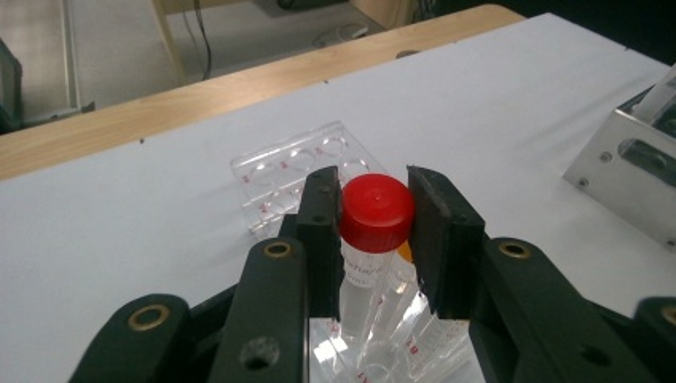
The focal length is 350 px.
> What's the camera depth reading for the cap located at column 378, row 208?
9.3 cm.
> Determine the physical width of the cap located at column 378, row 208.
1.9 cm.
